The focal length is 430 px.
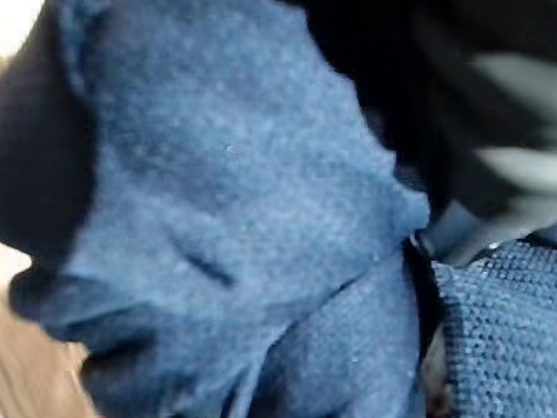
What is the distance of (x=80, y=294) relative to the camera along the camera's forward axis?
0.068m

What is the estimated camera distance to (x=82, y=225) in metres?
0.064

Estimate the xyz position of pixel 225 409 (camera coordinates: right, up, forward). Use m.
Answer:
(-0.008, -0.032, 0.067)

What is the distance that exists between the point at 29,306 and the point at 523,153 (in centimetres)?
8.6

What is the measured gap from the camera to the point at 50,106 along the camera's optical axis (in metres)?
0.067

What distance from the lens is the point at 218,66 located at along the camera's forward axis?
0.074 meters

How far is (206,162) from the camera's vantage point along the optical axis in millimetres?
70

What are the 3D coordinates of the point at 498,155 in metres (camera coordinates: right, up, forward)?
(0.037, 0.009, 0.070)

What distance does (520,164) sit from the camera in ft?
0.226

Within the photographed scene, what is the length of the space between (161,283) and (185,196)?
0.013m

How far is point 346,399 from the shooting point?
0.060m

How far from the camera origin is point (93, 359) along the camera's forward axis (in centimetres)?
7.7

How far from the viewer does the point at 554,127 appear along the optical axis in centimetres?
6.2

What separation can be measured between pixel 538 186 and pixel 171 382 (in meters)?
0.067

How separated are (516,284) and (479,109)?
0.034m

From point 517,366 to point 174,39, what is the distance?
79mm

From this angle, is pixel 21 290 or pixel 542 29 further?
pixel 21 290

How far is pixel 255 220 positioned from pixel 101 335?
0.106ft

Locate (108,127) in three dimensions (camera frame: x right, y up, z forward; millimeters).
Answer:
(-24, 12, 66)
